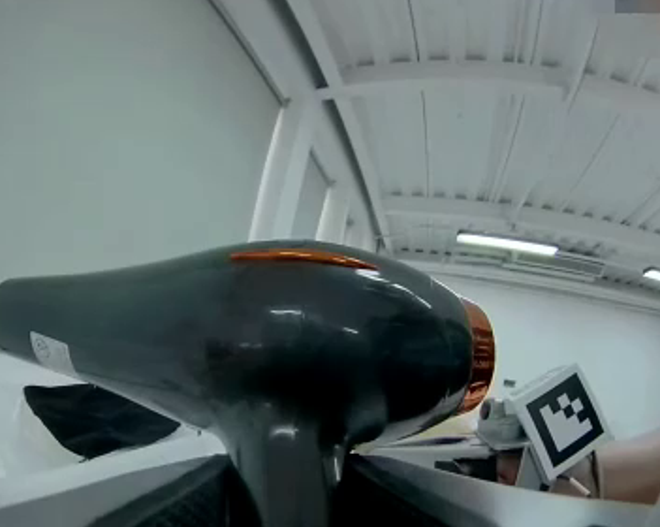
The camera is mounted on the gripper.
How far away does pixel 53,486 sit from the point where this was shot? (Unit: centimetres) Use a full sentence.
Pixel 53,486 lies at roughly 16.8 cm from the camera.

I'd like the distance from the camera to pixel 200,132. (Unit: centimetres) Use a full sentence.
The scene depth at pixel 200,132 is 125.3 cm.

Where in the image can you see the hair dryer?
249,330

